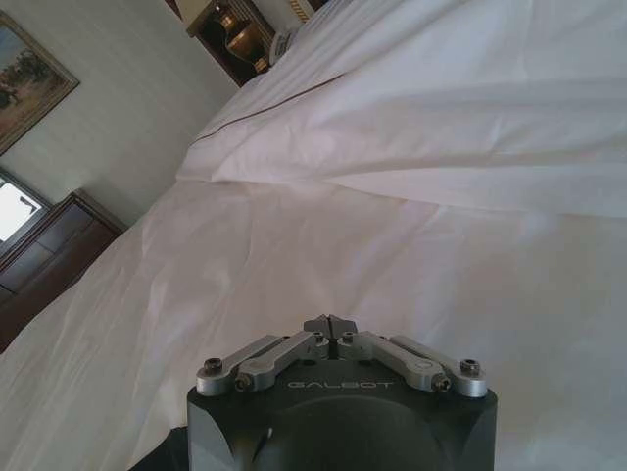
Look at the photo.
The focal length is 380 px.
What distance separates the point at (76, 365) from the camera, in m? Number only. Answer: 0.630
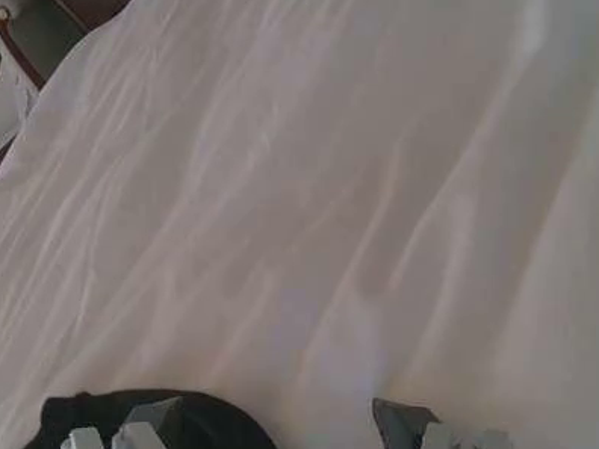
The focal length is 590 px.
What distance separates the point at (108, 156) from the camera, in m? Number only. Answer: 0.613
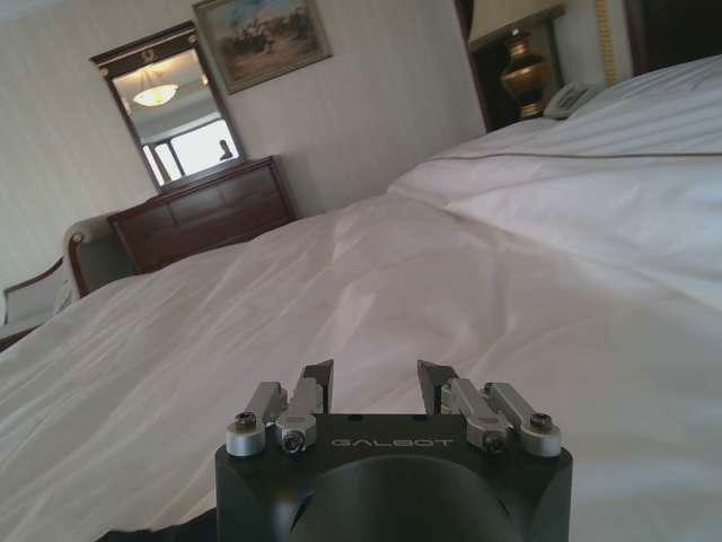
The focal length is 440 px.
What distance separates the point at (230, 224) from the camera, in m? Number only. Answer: 2.918
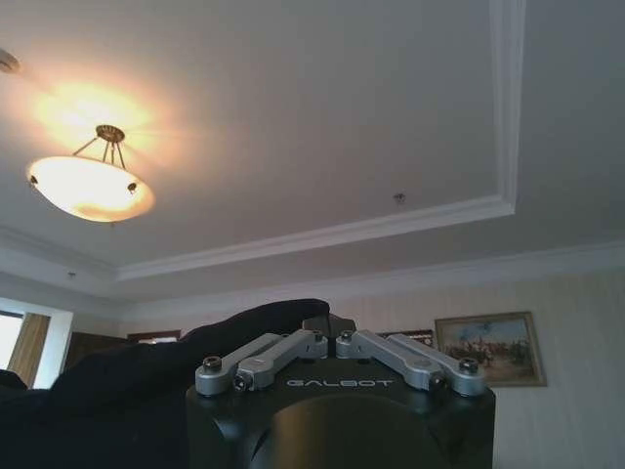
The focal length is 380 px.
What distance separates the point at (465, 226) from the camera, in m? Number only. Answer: 2.836
